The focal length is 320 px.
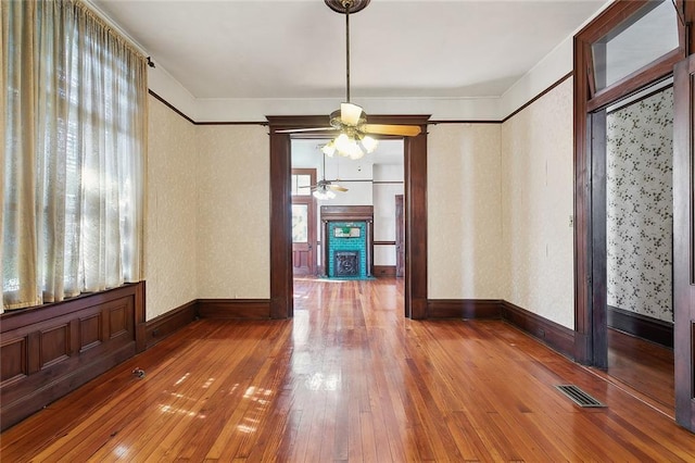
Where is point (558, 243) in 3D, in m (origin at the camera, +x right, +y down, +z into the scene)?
(2.25, 0.13, 3.46)

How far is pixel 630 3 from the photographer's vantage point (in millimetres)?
2594

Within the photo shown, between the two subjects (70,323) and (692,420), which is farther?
(70,323)

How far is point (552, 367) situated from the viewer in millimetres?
3000

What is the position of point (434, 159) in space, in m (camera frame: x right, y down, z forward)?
(1.29, -1.07, 4.79)

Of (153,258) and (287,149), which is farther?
(287,149)

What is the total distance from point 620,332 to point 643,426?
2.45 meters

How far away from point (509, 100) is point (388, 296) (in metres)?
3.95

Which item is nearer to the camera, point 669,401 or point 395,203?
point 669,401

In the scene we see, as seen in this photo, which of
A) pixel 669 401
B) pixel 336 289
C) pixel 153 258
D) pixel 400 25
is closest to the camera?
pixel 669 401

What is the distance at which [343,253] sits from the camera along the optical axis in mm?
9367

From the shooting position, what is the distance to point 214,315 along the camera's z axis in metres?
4.78

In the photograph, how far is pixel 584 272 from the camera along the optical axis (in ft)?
10.1

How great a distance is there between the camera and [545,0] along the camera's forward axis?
273 centimetres

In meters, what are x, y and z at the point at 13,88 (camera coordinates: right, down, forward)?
(-2.12, -0.91, 2.06)

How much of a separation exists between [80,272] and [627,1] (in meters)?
4.92

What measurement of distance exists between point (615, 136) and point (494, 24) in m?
2.45

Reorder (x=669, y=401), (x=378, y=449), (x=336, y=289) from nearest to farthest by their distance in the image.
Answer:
1. (x=378, y=449)
2. (x=669, y=401)
3. (x=336, y=289)

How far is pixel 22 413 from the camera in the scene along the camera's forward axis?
85.0 inches

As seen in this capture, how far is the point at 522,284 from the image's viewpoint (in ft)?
13.8

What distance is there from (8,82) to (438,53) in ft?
11.8

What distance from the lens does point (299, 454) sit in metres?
1.82

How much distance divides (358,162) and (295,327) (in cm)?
592
